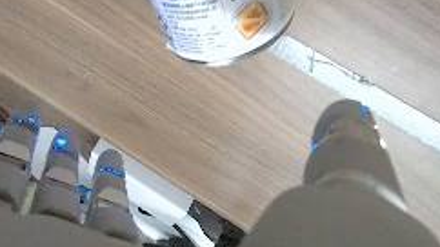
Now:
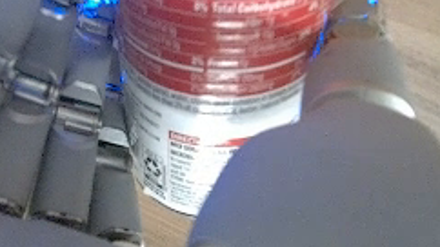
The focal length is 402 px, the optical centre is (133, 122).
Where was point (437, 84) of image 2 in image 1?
out of view
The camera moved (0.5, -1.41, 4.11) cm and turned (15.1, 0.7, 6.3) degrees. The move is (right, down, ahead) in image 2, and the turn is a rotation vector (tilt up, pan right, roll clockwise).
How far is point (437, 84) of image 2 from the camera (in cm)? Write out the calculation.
Same point in image 1: out of view, so can't triangulate
Depth ≈ 15.2 cm
